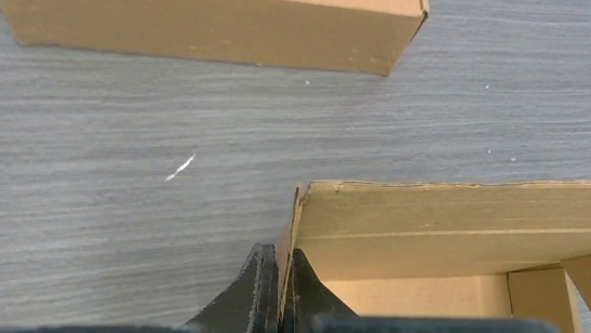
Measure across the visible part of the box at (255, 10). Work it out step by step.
Real span ≈ 25.9 cm
Edge pixels: (2, 10), (428, 10)
Apparent span = 428 - 2 = 426 px
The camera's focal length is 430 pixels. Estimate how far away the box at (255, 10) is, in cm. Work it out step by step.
Distance = focal length * real span / apparent span = 430 * 25.9 / 426 = 26.1 cm
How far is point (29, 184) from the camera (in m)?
0.252
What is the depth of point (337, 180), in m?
0.297
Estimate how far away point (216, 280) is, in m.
0.262
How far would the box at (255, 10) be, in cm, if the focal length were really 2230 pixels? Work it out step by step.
Distance = focal length * real span / apparent span = 2230 * 25.9 / 426 = 135.6 cm
